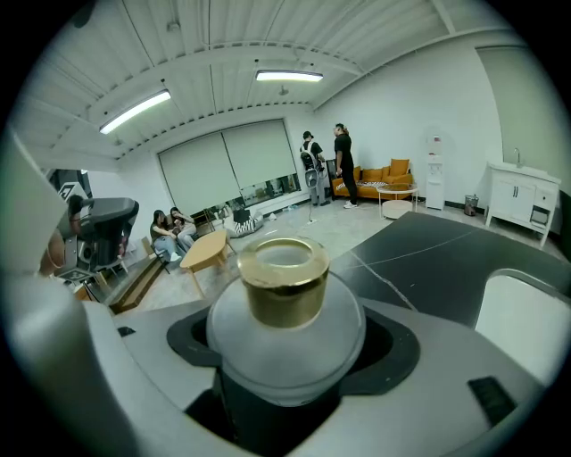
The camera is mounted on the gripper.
(1) How far from the camera would you say the point at x=208, y=184 is?
Solution: approx. 3.14 m
(2) For this image, determine the depth of the point at x=378, y=275.
Solution: approx. 0.15 m
(3) the camera and the point at x=351, y=232 more than 1 m apart?
Solution: yes
(4) How much distance lies between the point at x=208, y=184 and the point at x=170, y=275, point to point?
Solution: approx. 2.37 m
(5) Out of the point at x=207, y=126 and the point at x=260, y=139, which is closer in?
Solution: the point at x=207, y=126
(6) please estimate depth for the point at x=170, y=275
Solution: approx. 1.96 m
(7) In this picture, how far from the camera is the point at x=341, y=235?
Solution: approx. 1.75 m
(8) What's the 3D distance the point at x=378, y=275 to the point at x=341, y=235?
Solution: approx. 1.71 m
